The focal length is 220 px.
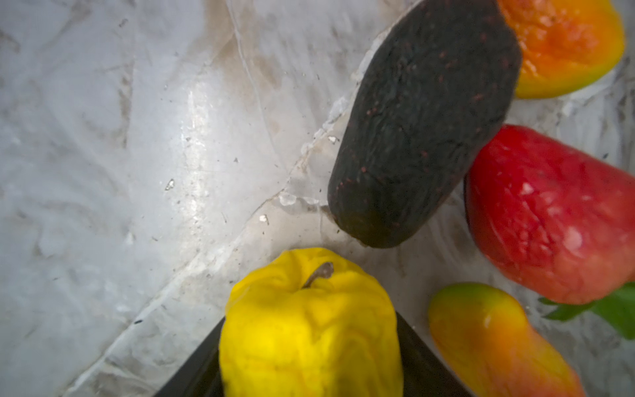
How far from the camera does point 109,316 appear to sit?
0.110 meters

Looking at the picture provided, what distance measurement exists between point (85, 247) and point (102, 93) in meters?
0.068

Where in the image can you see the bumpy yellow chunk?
(308, 327)

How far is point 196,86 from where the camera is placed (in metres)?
0.103

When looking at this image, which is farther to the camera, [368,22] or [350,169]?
[368,22]

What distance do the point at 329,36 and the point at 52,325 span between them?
187mm

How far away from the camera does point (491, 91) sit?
67 millimetres

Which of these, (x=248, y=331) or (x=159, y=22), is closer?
(x=248, y=331)

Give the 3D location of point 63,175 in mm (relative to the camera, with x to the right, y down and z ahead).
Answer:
(-114, -8, 102)

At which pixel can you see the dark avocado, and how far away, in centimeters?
(423, 130), 6.8 centimeters

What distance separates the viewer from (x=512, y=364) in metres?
0.086

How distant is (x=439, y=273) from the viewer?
0.123 m

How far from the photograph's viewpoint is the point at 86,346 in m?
0.111

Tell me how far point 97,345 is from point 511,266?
0.661 ft

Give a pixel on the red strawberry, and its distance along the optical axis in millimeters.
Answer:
[549, 213], 84 millimeters

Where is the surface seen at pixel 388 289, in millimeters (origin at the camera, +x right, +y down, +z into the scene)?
(41, 48, 121)

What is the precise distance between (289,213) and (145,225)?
0.228 ft

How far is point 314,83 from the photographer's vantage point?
4.23 inches

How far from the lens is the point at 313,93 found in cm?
10.8
